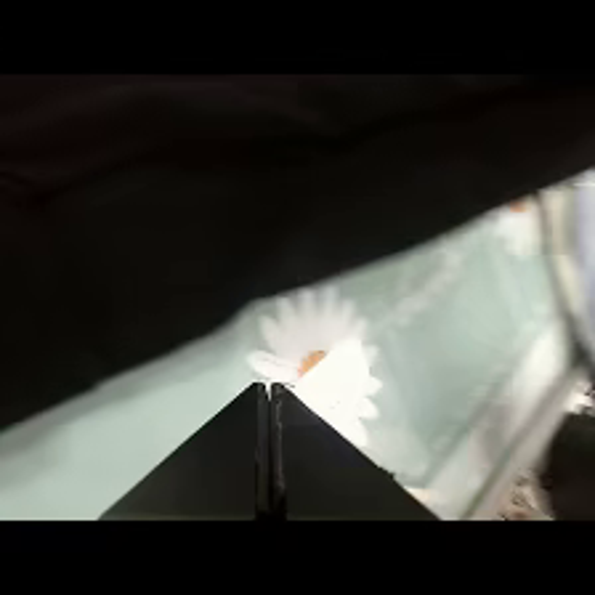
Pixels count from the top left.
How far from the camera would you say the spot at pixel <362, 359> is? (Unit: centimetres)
around 43.1 cm
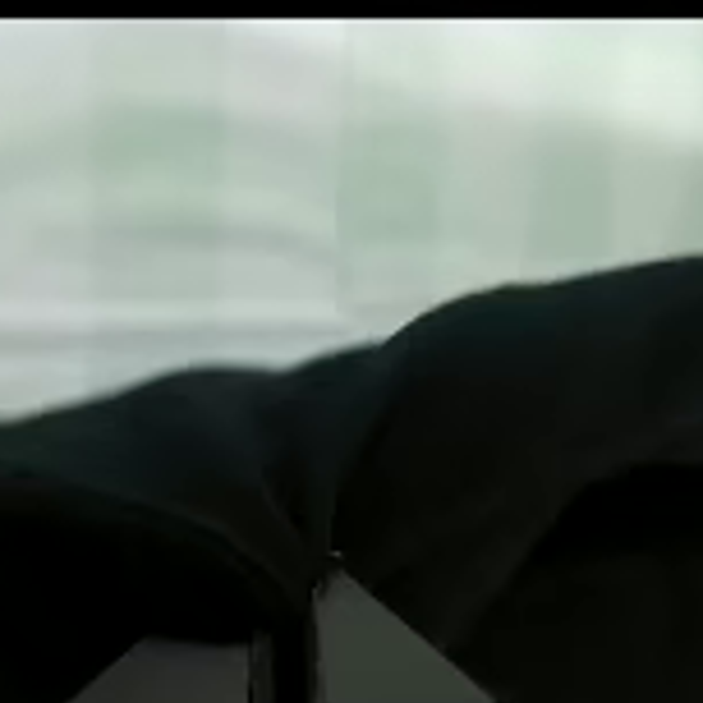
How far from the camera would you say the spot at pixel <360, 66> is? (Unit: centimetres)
around 33.4 cm
